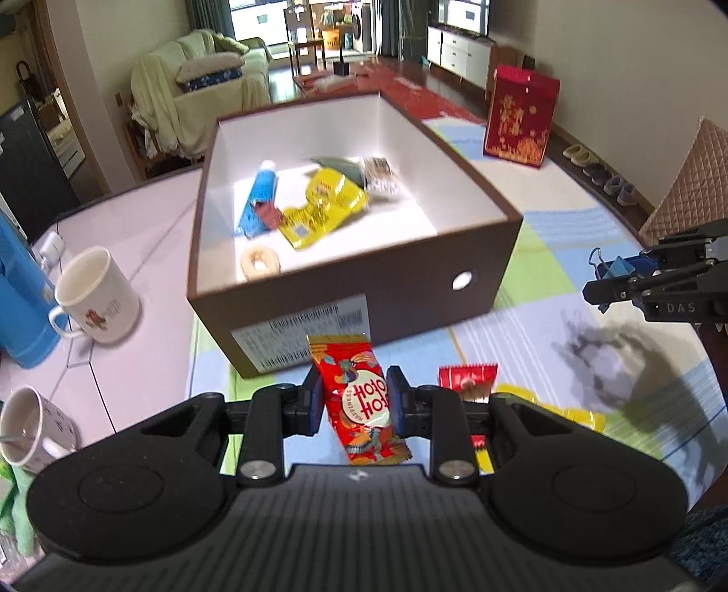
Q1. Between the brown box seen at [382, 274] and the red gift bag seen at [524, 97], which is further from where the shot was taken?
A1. red gift bag

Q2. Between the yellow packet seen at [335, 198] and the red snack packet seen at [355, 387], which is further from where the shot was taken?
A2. yellow packet

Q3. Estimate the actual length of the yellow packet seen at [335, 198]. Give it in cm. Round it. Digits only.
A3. 11

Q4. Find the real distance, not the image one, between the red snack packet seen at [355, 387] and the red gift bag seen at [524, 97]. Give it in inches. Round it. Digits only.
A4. 20

